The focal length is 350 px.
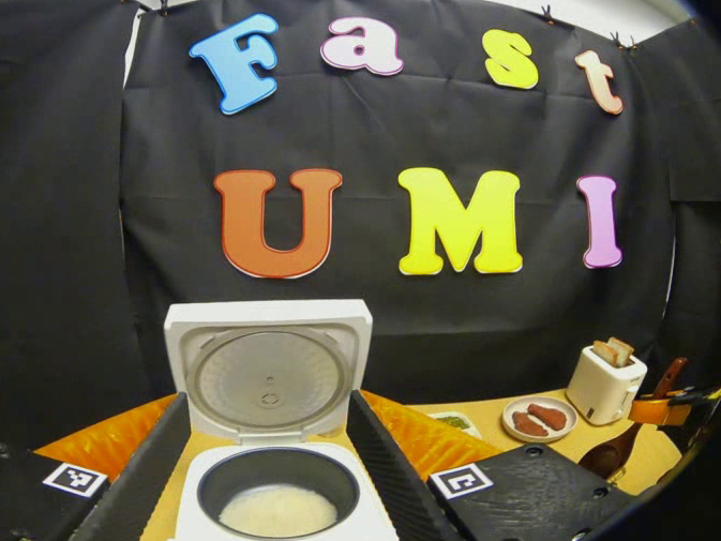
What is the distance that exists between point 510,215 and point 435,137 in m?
0.29

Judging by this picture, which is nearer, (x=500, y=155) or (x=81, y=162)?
(x=81, y=162)

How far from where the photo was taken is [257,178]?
0.76m

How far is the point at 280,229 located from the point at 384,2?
80.8cm

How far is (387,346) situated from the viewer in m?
0.82

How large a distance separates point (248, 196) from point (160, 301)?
395mm

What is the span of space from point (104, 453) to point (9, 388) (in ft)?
2.27

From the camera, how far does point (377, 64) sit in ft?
2.40

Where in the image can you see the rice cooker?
(284, 512)

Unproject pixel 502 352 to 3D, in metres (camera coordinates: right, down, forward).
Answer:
(0.400, 0.255, 0.860)

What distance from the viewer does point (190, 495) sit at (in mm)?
279

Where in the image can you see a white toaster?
(605, 381)

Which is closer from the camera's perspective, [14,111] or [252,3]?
[14,111]

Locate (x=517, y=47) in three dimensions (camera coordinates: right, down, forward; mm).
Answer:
(528, -712, 732)

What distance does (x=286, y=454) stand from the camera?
0.40 m

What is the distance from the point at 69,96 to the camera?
18.06 inches

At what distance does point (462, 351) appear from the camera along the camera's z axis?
0.84 meters

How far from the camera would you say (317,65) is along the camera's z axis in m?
0.72

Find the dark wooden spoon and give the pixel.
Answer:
(610, 452)

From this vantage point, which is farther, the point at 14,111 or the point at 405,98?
the point at 405,98
